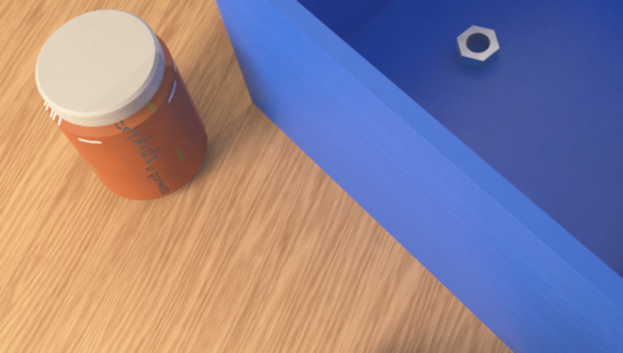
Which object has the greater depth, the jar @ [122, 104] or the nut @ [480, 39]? nut
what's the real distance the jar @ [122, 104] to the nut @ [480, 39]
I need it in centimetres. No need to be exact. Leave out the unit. 26
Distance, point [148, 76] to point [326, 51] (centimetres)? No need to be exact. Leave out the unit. 12
